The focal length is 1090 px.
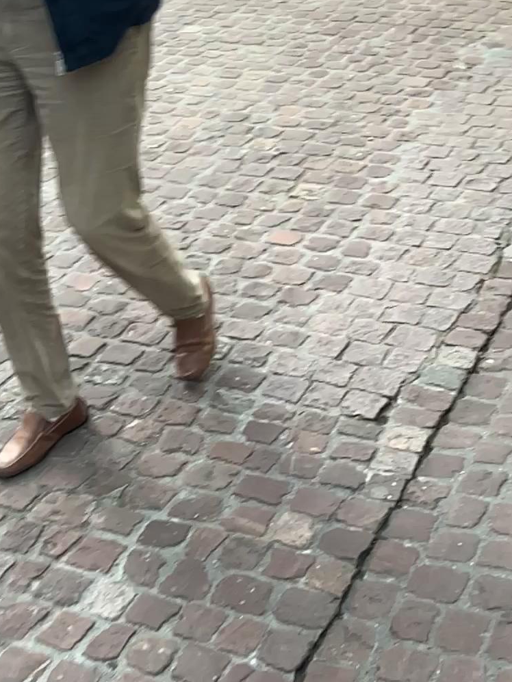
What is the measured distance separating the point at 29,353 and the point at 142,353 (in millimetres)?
399

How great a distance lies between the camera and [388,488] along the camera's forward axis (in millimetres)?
2223

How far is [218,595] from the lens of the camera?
1991 millimetres

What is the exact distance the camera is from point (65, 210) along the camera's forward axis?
2.24m

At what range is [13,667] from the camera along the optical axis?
6.11 ft

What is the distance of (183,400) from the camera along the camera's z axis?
2.53 metres

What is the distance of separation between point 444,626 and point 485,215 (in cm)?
172

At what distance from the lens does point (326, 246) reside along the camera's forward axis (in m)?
3.18

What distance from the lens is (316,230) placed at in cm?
327

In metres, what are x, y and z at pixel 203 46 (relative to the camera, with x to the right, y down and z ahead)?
(-0.23, -1.30, 4.94)

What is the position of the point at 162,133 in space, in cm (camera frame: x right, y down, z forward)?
(-34, -75, 404)

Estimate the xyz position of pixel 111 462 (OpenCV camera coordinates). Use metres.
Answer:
(-0.31, 0.26, 2.35)

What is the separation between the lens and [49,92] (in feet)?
6.94

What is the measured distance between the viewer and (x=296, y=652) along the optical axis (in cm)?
186
